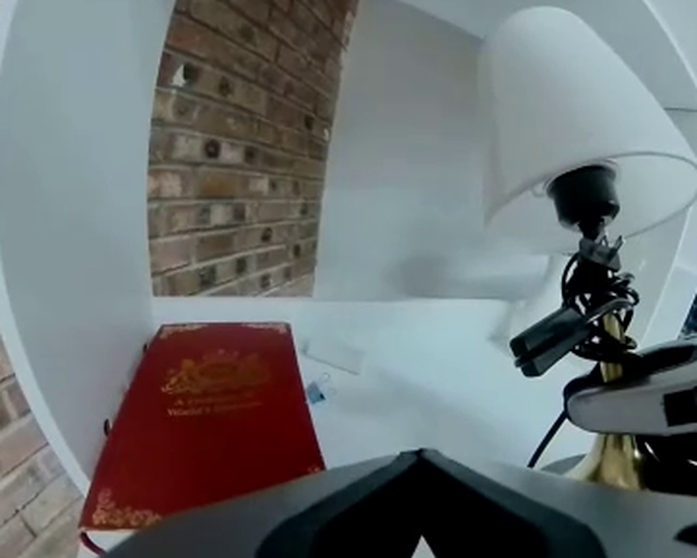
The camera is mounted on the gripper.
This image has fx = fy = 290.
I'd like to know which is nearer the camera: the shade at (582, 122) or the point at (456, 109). That's the shade at (582, 122).
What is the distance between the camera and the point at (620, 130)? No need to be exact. It's 9 centimetres away.
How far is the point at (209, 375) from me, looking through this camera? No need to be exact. About 28 centimetres from the camera.
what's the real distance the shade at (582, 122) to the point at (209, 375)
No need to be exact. Roughly 35 centimetres in a straight line.
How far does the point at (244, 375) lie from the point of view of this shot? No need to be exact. Looks like 29 centimetres.
